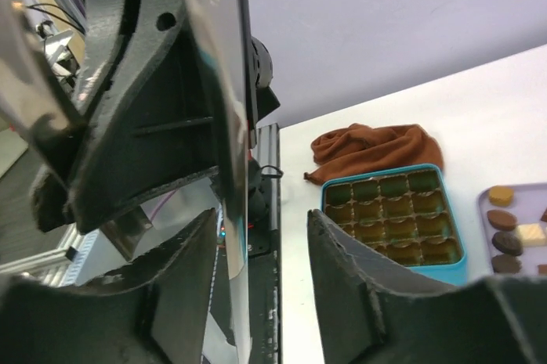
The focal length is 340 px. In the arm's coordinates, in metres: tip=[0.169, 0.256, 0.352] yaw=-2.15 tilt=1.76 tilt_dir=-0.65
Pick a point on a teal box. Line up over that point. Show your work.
Teal box: pixel (387, 205)
Spot straight below the gripper: below the image
Error right in the image ≈ 0.087 m
Error up in the image ≈ 0.263 m
Image right, in the arm's axes = (cos(yaw), sin(yaw)) = (cos(-2.15), sin(-2.15)) = (-0.547, -0.837)
Image up, in the arm's axes = (-sin(yaw), cos(yaw)) = (0.837, -0.547)
Move = error right × image right + error up × image up = 0.087 × (-0.547, -0.837) + 0.263 × (0.837, -0.547) = (0.173, -0.217) m
Target = tip + move = (0.169, 0.256) + (0.173, -0.217) = (0.342, 0.039) m
Distance to move = √(0.173² + (-0.217)²) = 0.278 m
Lined up before the move (within 0.02 m)? 0.278 ≥ 0.02, so no
